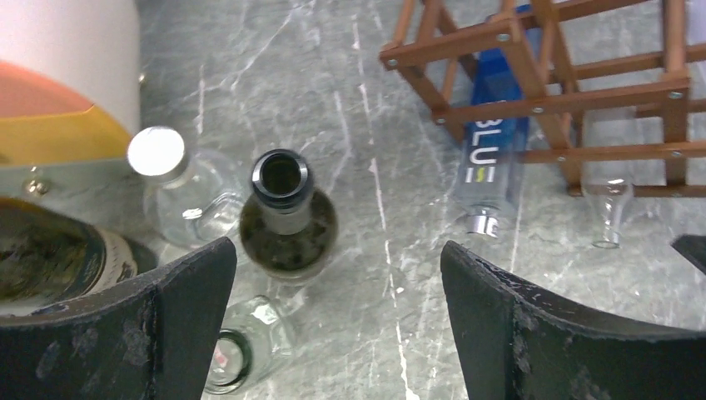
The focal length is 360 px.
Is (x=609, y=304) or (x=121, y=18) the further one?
(x=609, y=304)

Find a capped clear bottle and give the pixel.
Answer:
(159, 153)

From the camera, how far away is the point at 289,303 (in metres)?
0.425

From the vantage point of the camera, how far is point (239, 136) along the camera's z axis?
0.473 metres

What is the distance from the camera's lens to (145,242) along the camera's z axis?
42.1 centimetres

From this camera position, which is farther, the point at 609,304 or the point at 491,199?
the point at 609,304

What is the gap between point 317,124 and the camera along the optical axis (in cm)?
49.2

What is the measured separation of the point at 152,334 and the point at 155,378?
12mm

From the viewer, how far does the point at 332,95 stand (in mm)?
508

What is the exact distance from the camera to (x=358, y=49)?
53.4 centimetres

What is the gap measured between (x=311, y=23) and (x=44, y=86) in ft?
1.231

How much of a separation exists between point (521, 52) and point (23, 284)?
416 millimetres

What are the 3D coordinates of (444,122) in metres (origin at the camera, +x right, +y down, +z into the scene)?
(0.109, -0.093, 0.422)

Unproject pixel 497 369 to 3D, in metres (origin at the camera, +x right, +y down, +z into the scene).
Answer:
(0.037, 0.043, 0.092)

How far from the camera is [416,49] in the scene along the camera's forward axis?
329mm

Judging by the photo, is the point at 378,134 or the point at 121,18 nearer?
the point at 121,18

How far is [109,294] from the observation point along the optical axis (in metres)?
0.087

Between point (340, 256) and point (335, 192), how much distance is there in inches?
3.29
